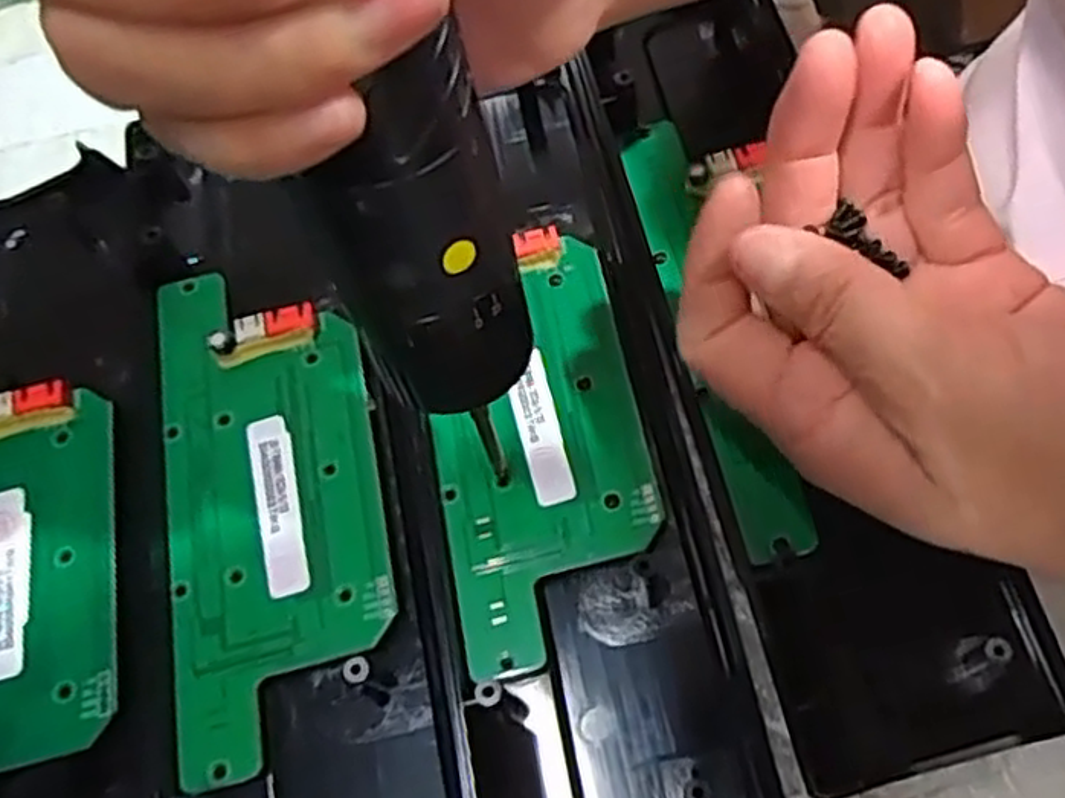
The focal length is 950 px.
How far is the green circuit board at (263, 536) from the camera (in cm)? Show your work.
Opposite edges: (219, 275), (241, 785)
Physical size ≈ 13.1 cm
Apparent size = sqrt((241 - 219)^2 + (785 - 275)^2) = 510 px
Depth = focal length * physical size / apparent size = 950 * 13.1 / 510 = 24.4 cm
